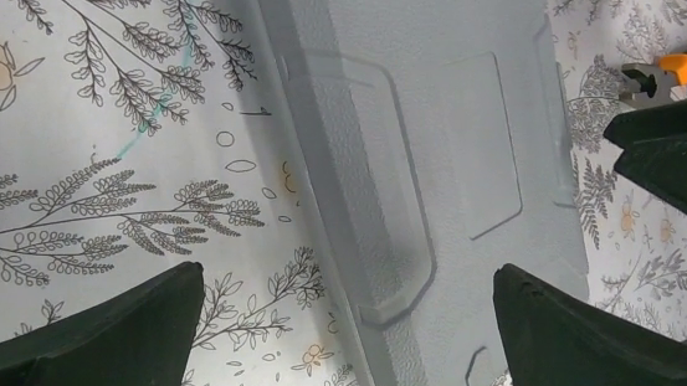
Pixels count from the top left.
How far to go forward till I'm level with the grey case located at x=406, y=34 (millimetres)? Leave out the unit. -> 61
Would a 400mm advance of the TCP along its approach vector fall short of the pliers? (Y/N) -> N.
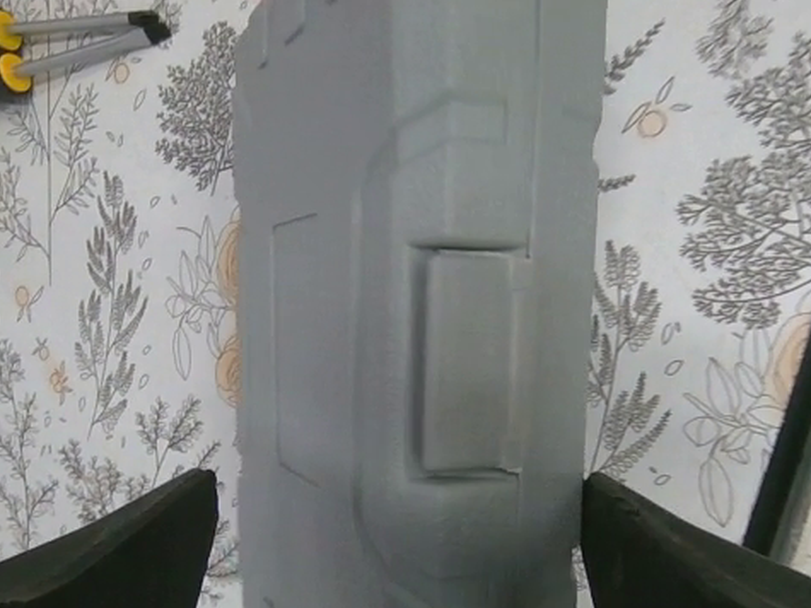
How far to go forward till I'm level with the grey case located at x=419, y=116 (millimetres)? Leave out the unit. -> 30
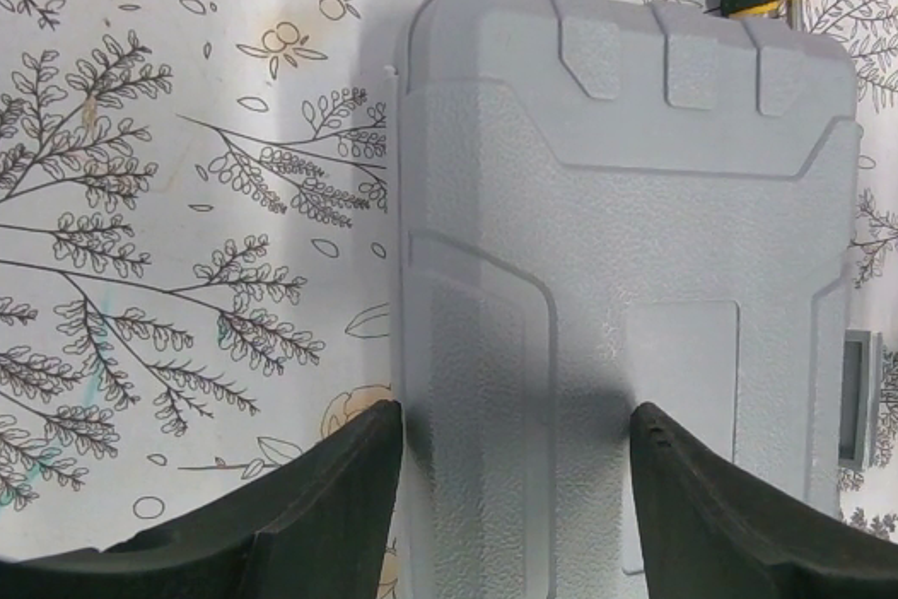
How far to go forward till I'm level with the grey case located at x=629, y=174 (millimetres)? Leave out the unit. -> 35
